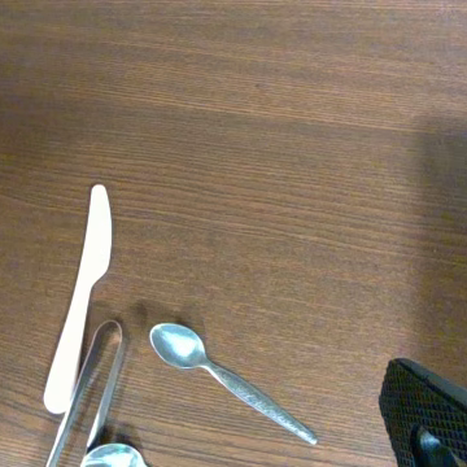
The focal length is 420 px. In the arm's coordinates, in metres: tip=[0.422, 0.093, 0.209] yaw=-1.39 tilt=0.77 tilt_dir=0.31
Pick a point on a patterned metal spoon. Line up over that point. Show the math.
Patterned metal spoon: pixel (222, 376)
Where the gripper would land: (222, 371)
Error right in the image ≈ 0.000 m
Error up in the image ≈ -0.003 m
Image right, in the arm's axes = (cos(yaw), sin(yaw)) = (cos(-1.39), sin(-1.39)) = (0.180, -0.984)
Image up, in the arm's axes = (-sin(yaw), cos(yaw)) = (0.984, 0.180)
Move = error right × image right + error up × image up = 0.000 × (0.180, -0.984) + (-0.003) × (0.984, 0.180) = (-0.003, -0.001) m
Target = tip + move = (0.422, 0.093) + (-0.003, -0.001) = (0.419, 0.092) m
Length of the move = √((-0.003)² + (-0.001)²) = 0.003 m
Lined up before moving (within 0.02 m)? 0.003 < 0.02, so yes
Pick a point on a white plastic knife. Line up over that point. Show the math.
White plastic knife: pixel (81, 299)
Where the gripper would land: (222, 371)
Error right in the image ≈ -0.109 m
Error up in the image ≈ 0.054 m
Image right, in the arm's axes = (cos(yaw), sin(yaw)) = (cos(-1.39), sin(-1.39)) = (0.180, -0.984)
Image up, in the arm's axes = (-sin(yaw), cos(yaw)) = (0.984, 0.180)
Move = error right × image right + error up × image up = -0.109 × (0.180, -0.984) + 0.054 × (0.984, 0.180) = (0.034, 0.117) m
Target = tip + move = (0.422, 0.093) + (0.034, 0.117) = (0.456, 0.210) m
Length of the move = √(0.034² + 0.117²) = 0.122 m
Lined up before moving (within 0.02 m)? 0.122 ≥ 0.02, so no
